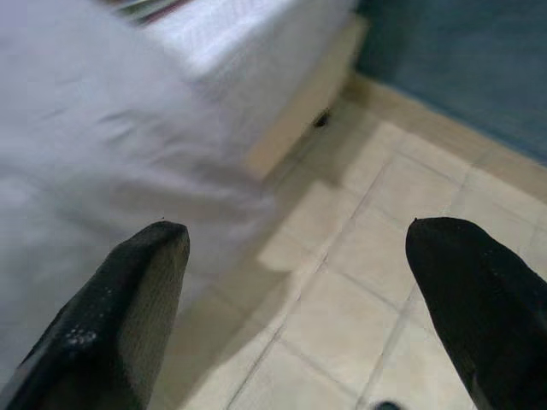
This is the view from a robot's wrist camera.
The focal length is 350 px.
Query: What's the depth of the surface at (514, 260) in this frame?
Result: The distance from the camera to the surface at (514, 260) comes out to 7.0 cm.
Query: What depth would a depth sensor at the camera report for the surface at (143, 305)?
Result: The distance from the camera to the surface at (143, 305) comes out to 6.7 cm.
Query: farther from camera: the surface at (465, 160) than the surface at (338, 337)? (Y/N)
Result: Y.
Query: Say the depth of the surface at (372, 254).
Result: Judging by eye, the surface at (372, 254) is 79.0 cm from the camera.
